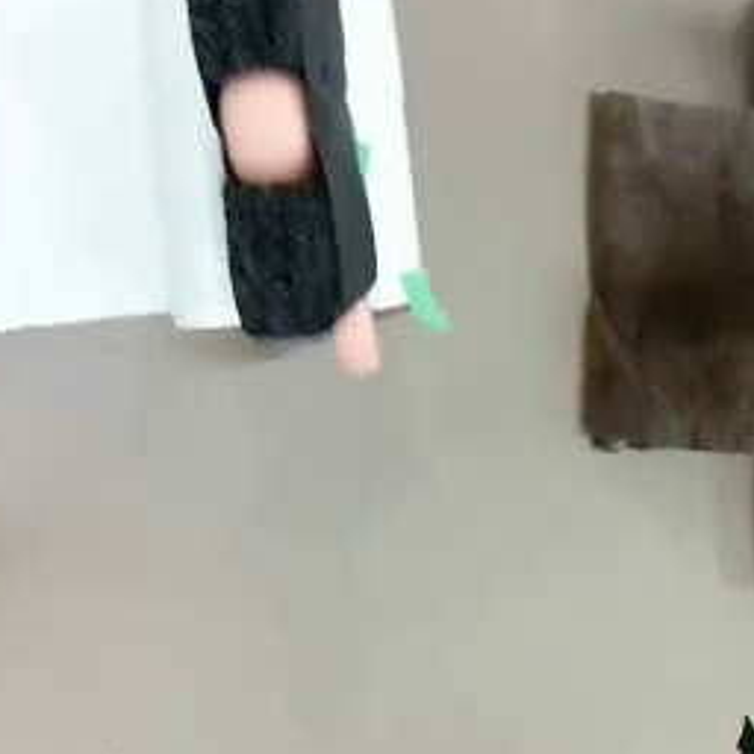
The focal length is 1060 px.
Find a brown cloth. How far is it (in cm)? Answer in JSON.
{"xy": [734, 257], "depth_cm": 43.4}
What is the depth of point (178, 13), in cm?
22.3
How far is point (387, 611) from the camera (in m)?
0.411
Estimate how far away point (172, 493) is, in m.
0.341
